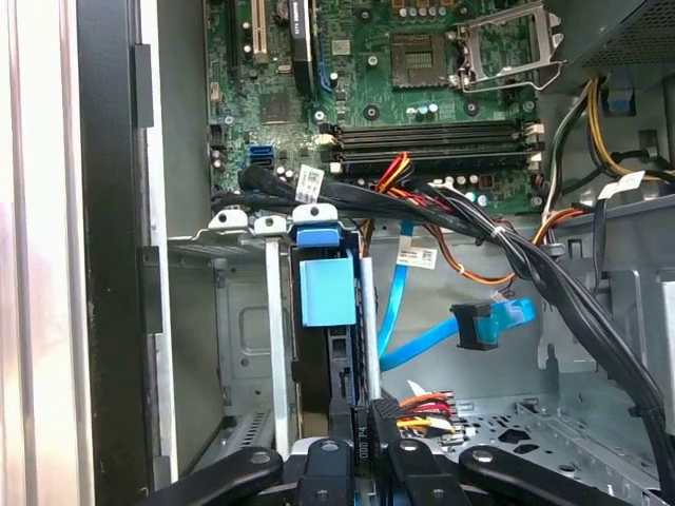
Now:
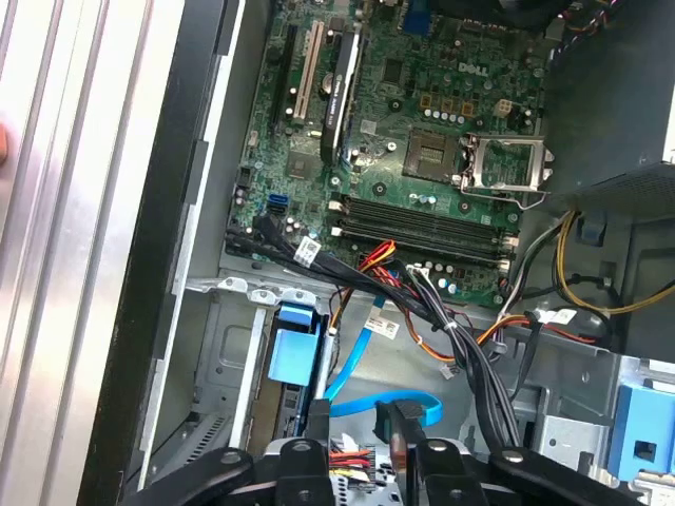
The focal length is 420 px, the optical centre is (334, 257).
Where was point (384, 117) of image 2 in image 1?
[356, 32]
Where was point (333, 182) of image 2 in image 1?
[318, 118]
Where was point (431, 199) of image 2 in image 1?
[433, 108]
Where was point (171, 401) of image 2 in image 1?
[196, 402]
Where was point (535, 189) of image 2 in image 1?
[547, 61]
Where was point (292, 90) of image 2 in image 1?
[245, 25]
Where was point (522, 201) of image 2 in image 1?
[535, 82]
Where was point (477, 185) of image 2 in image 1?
[479, 79]
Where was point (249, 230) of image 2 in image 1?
[237, 191]
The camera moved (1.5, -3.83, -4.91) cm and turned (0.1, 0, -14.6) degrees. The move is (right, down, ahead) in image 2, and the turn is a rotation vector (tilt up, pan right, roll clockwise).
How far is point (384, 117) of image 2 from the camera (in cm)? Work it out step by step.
Same point in image 1: (356, 32)
Lens distortion: small
Without the rotation = (356, 32) rotated by (-0.1, 0, 14.6) degrees = (412, 46)
Parallax in y = 46 − 117 = -71 px
Pixels from centre = 46 − 257 = -211 px
Depth = (focal length × move down − pixels from centre × move ahead) ÷ parallax = (420 × (-3.83) − (-211) × (-4.91)) ÷ (-71) = (-1608.6 − 1036.01) ÷ (-71) = -2644.61 ÷ (-71) = 37.2 cm
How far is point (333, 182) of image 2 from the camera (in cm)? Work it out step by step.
Same point in image 1: (318, 118)
Lens distortion: small
Without the rotation = (318, 118) rotated by (-0.1, 0, 14.6) degrees = (353, 119)
Parallax in y = 119 − 182 = -63 px
Pixels from centre = 119 − 257 = -138 px
Depth = (focal length × move down − pixels from centre × move ahead) ÷ parallax = (420 × (-3.83) − (-138) × (-4.91)) ÷ (-63) = (-1608.6 − 677.58) ÷ (-63) = -2286.18 ÷ (-63) = 36.3 cm
